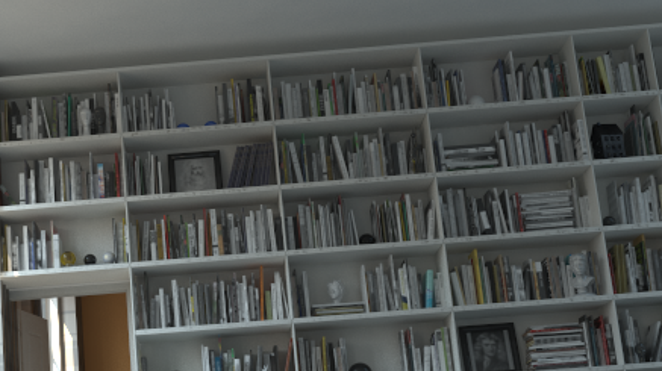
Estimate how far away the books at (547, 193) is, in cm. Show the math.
Edge pixels: (520, 195), (569, 192)
Actual size ≈ 27.3 cm
Size in pixels = √((569 - 520)² + (195 - 192)²) = 49 px
Focal length ≈ 1340 px
Distance from the camera = focal length × actual size / size in pixels = 1340 × 27.3 / 49 = 746.6 cm
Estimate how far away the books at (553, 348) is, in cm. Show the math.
Edge pixels: (527, 350), (585, 346)
Actual size ≈ 31.0 cm
Size in pixels = √((585 - 527)² + (350 - 346)²) = 58 px
Distance from the camera = focal length × actual size / size in pixels = 1340 × 31.0 / 58 = 716.2 cm
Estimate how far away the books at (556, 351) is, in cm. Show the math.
Edge pixels: (526, 352), (586, 350)
Actual size ≈ 31.7 cm
Size in pixels = √((586 - 526)² + (352 - 350)²) = 60 px
Distance from the camera = focal length × actual size / size in pixels = 1340 × 31.7 / 60 = 708.0 cm
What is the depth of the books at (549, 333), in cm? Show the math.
Edge pixels: (524, 334), (582, 331)
Actual size ≈ 31.0 cm
Size in pixels = √((582 - 524)² + (334 - 331)²) = 58 px
Distance from the camera = focal length × actual size / size in pixels = 1340 × 31.0 / 58 = 716.2 cm
